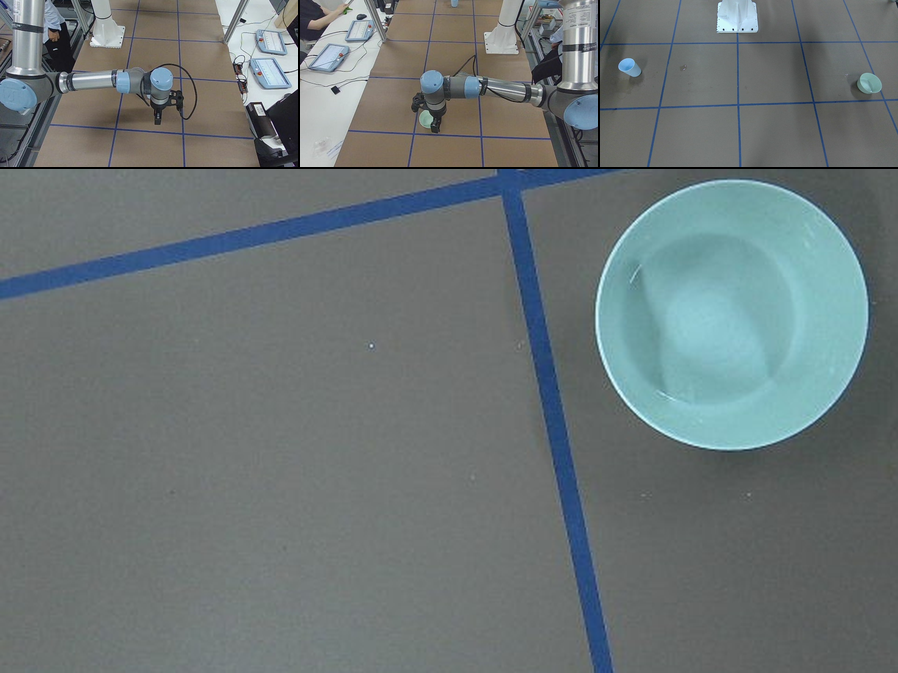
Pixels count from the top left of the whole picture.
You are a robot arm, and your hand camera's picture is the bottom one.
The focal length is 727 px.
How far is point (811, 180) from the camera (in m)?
0.36
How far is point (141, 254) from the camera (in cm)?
37.7
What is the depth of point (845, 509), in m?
0.37
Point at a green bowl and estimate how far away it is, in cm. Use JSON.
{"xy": [730, 316], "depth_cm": 36.4}
